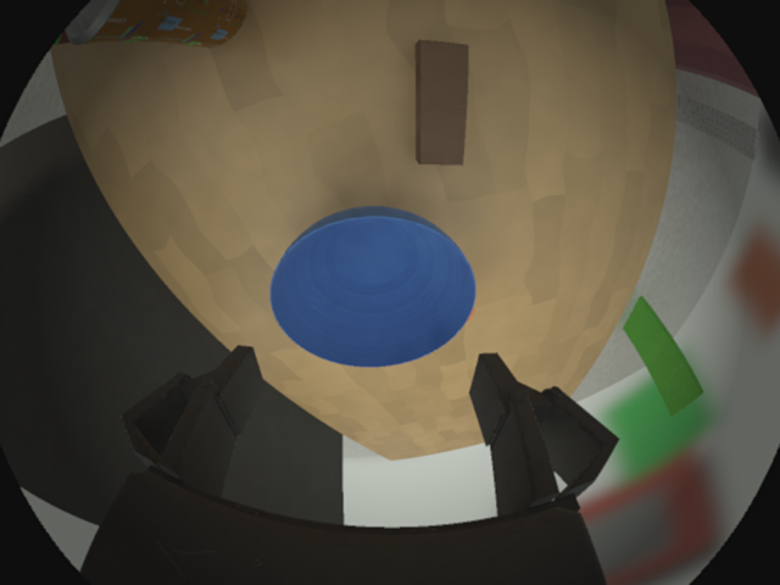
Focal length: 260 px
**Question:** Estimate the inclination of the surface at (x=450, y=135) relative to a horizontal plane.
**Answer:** 0°

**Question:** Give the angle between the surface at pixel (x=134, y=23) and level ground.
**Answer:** 90°

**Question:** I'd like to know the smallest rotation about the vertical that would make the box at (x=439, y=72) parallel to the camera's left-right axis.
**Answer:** 88°

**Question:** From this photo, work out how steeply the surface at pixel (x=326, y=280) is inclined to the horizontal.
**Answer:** 48°

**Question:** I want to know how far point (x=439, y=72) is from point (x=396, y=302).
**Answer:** 22.1cm

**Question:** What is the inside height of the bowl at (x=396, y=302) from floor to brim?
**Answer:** 7.7cm

